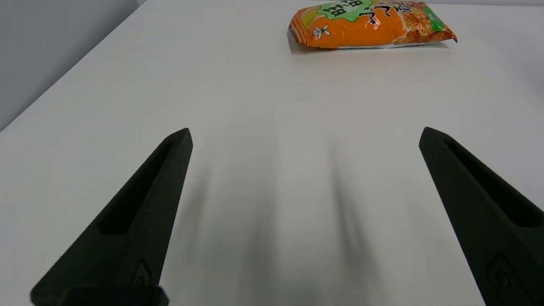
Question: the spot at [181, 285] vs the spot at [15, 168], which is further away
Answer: the spot at [15, 168]

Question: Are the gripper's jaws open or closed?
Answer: The gripper's jaws are open.

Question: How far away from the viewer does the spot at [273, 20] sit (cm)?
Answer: 49.7 cm

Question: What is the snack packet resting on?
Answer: A white tabletop

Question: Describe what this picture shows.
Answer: Two black gripper fingers are spread apart over a shiny white surface, with an orange and green snack packet lying near the far edge.

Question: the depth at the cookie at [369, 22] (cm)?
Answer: 38.7 cm

